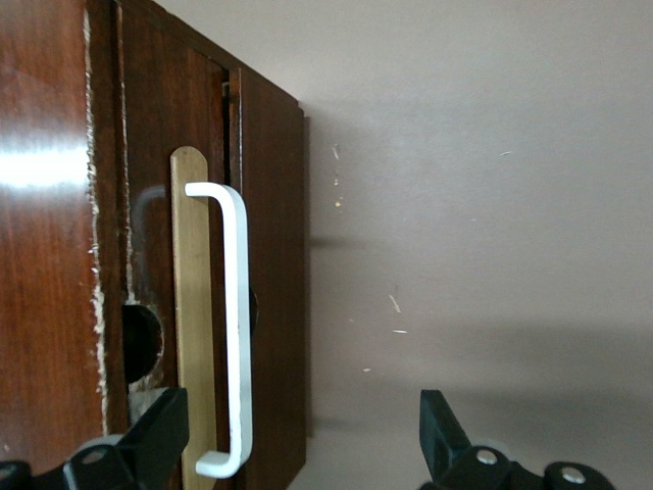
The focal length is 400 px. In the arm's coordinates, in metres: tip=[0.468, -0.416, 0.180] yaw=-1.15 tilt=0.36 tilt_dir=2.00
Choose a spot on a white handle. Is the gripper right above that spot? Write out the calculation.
White handle: at (216, 464)
Where the gripper would land: (395, 301)
Error right in the picture: about -0.066 m
Error up in the picture: about -0.060 m
Picture right, in the arm's axes = (cos(yaw), sin(yaw)) = (cos(-1.15), sin(-1.15)) = (0.408, -0.913)
Picture up, in the arm's axes = (-sin(yaw), cos(yaw)) = (0.913, 0.408)
Move = error right * picture right + error up * picture up = -0.066 * (0.408, -0.913) + (-0.060) * (0.913, 0.408) = (-0.082, 0.036) m
Goal = tip + move = (0.468, -0.416) + (-0.082, 0.036) = (0.386, -0.380) m
Distance to move = sqrt((-0.082)^2 + 0.036^2) = 0.090 m
Lined up (within 0.02 m)? 0.090 >= 0.02, so no
